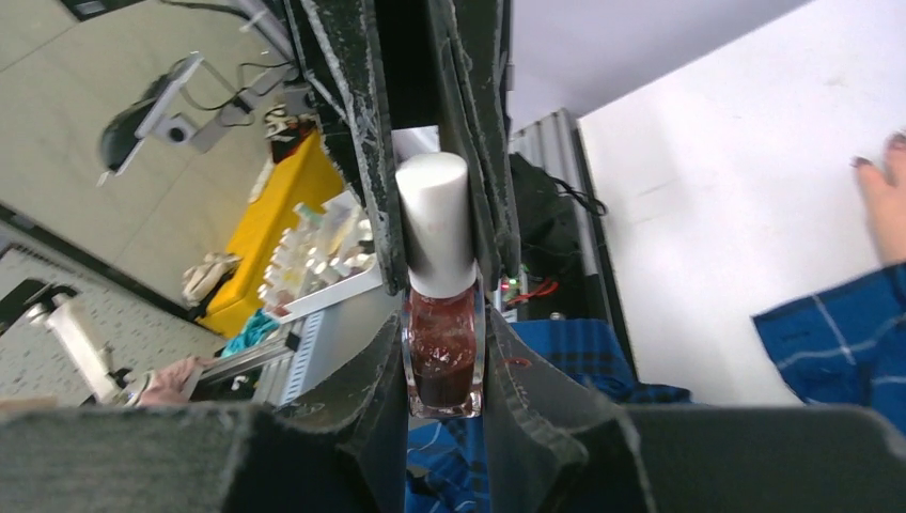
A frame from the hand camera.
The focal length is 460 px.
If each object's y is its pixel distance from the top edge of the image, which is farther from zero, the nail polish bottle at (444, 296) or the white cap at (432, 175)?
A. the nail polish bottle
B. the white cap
A.

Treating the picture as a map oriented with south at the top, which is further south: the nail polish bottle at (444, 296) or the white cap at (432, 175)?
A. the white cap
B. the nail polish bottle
A.

